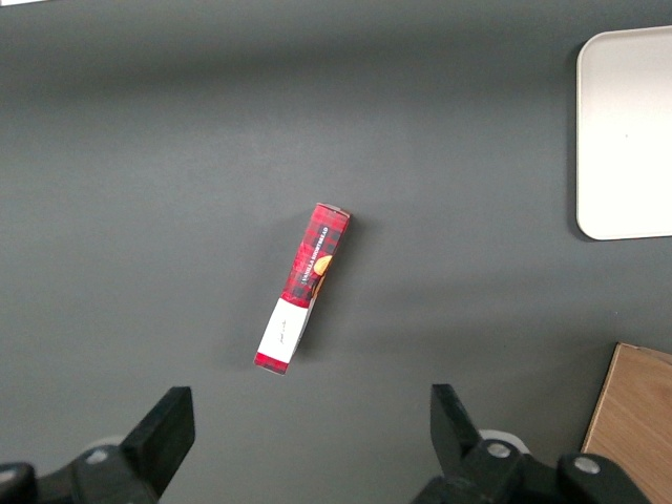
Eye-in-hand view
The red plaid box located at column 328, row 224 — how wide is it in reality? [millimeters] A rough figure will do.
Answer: For the red plaid box located at column 328, row 224, the width is 40 millimetres.
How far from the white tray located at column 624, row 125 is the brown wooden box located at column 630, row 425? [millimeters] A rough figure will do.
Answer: The 3D distance between the brown wooden box located at column 630, row 425 and the white tray located at column 624, row 125 comes to 385 millimetres.
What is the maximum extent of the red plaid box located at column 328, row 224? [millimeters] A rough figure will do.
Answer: The estimated length of the red plaid box located at column 328, row 224 is 217 millimetres.
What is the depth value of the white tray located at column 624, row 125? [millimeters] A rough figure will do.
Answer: The camera sees the white tray located at column 624, row 125 at a depth of 530 millimetres.
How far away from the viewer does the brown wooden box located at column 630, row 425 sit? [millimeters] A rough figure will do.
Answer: From the lens, the brown wooden box located at column 630, row 425 is about 508 millimetres away.
